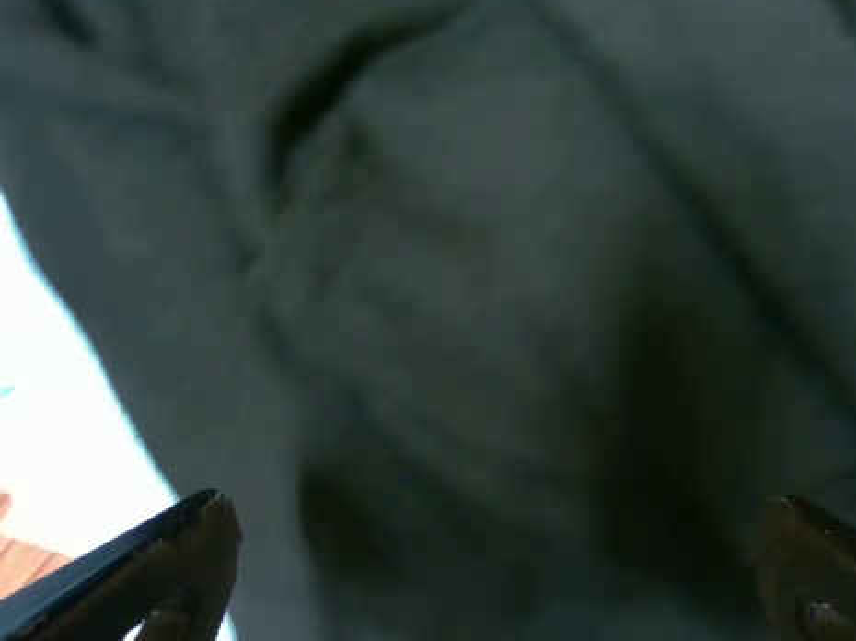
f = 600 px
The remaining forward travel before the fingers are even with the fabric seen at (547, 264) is 2.3 inches.
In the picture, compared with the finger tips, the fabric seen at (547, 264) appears higher.
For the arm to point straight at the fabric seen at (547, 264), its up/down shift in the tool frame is 0.9 inches up.
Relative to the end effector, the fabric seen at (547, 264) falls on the right.
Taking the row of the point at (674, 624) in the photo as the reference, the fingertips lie above it.
